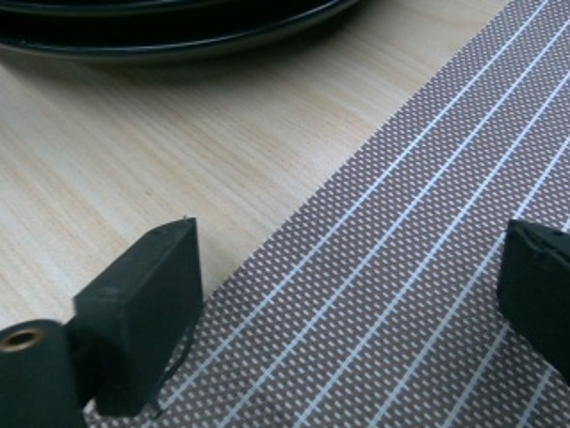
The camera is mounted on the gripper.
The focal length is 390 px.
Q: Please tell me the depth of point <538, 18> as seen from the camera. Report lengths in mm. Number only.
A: 152
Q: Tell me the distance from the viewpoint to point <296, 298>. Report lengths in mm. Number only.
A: 103
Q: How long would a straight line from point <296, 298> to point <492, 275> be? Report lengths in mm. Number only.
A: 54
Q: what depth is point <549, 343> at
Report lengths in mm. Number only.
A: 69
